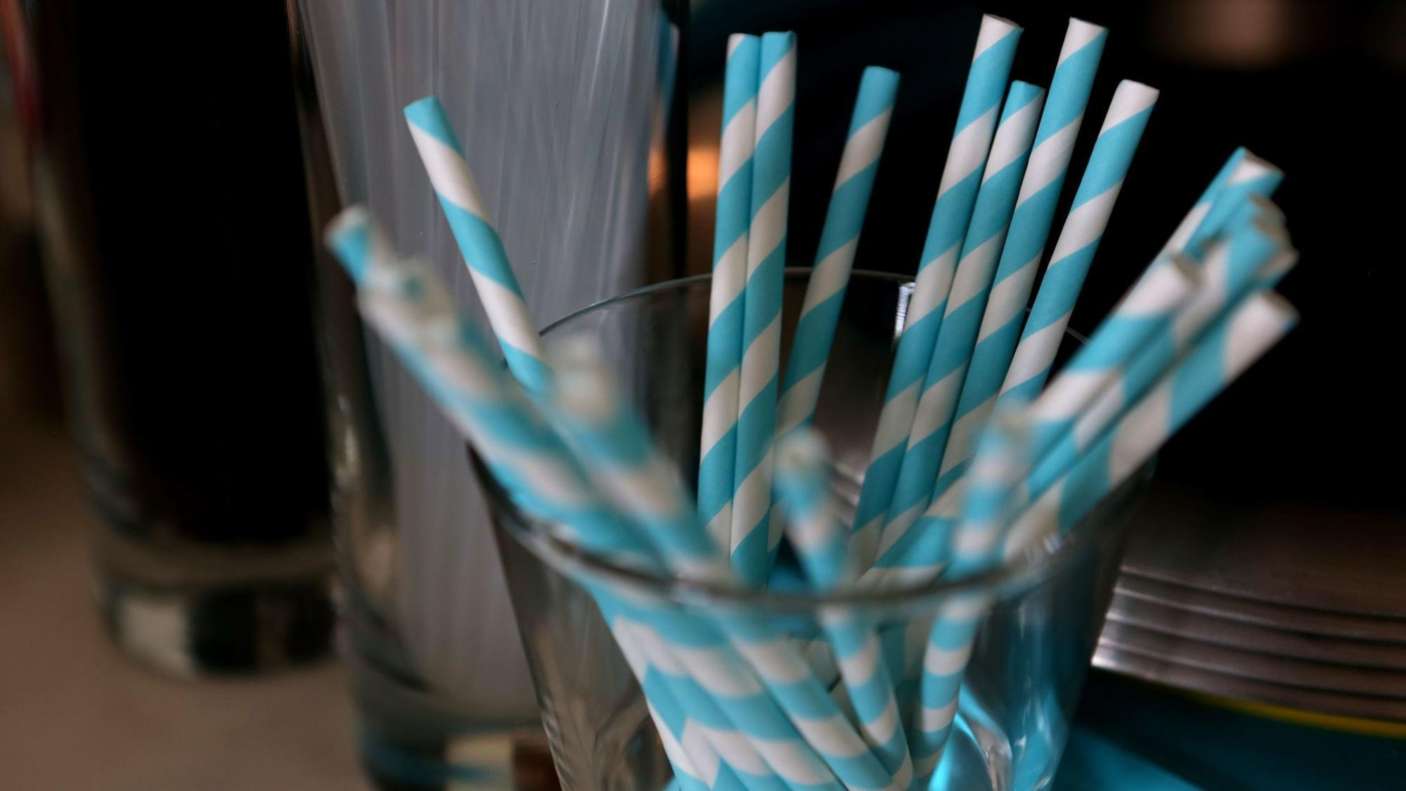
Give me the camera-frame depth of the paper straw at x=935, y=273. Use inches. 14.3
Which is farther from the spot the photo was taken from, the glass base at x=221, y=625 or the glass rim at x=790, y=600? glass base
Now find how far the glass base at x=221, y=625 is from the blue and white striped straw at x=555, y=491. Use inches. 9.3
